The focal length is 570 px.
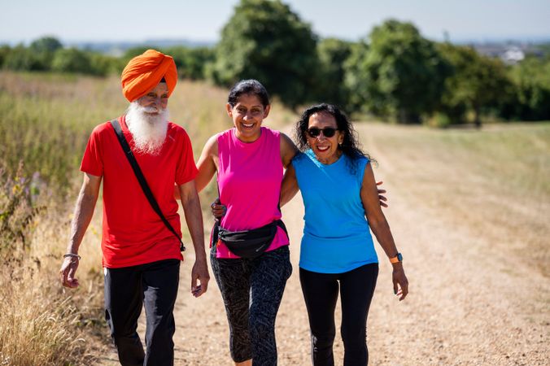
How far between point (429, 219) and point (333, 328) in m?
7.18

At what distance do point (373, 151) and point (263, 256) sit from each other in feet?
58.0

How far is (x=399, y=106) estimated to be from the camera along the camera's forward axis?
45.0 meters

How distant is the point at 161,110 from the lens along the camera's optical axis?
3.42 metres

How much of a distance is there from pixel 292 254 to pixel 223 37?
35.8 meters

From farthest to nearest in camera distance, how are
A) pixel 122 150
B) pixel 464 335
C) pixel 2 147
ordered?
pixel 2 147 → pixel 464 335 → pixel 122 150

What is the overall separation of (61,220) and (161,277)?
3178 mm

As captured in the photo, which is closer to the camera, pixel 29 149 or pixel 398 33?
pixel 29 149

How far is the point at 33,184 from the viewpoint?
246 inches

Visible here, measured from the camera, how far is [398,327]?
5.46 metres

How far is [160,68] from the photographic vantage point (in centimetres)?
334

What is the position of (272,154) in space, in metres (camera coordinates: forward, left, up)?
(3.64, 0.01, 0.18)

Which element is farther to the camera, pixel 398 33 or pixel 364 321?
pixel 398 33

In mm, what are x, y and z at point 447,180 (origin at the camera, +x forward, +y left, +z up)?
(15141, -4570, 54)

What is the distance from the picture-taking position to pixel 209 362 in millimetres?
4727

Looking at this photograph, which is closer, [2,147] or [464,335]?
[464,335]

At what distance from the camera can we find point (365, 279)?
346 centimetres

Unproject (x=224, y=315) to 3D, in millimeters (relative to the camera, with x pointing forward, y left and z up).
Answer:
(5859, 512, -1352)

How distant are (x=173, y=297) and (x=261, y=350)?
611mm

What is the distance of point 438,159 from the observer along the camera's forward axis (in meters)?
19.8

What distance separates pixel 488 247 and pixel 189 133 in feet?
23.1

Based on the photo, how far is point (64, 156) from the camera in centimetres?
854

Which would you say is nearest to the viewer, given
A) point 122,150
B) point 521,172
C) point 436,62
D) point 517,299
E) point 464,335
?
point 122,150
